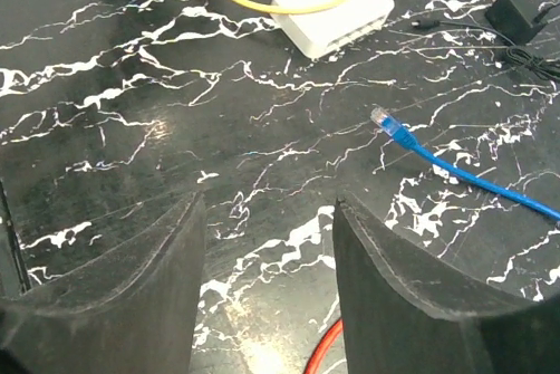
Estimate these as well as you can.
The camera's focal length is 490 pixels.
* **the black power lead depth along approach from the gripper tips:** 26 centimetres.
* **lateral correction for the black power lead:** Right.
